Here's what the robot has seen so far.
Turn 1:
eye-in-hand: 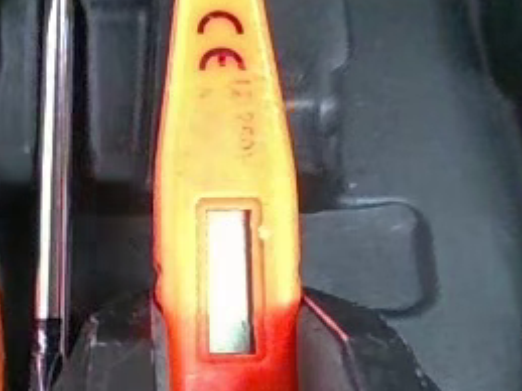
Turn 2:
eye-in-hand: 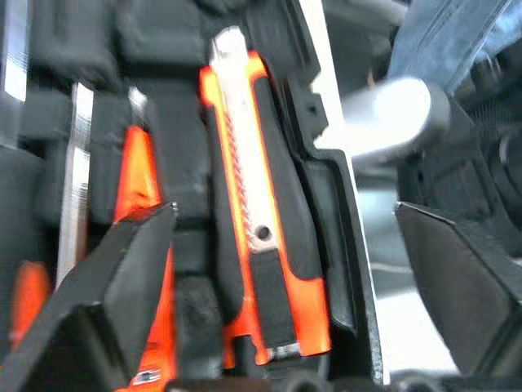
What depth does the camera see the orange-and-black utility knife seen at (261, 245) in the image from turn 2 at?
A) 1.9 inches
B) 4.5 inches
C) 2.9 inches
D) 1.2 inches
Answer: B
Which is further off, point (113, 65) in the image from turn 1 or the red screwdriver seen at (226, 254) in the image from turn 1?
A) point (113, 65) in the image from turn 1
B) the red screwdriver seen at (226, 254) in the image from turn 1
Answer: A
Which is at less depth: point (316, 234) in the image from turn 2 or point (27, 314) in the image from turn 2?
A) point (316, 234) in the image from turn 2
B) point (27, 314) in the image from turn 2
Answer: B
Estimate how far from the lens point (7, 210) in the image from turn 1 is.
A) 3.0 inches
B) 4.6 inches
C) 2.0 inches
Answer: B
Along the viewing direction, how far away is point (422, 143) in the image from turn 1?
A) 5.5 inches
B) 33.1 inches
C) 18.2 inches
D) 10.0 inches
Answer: A
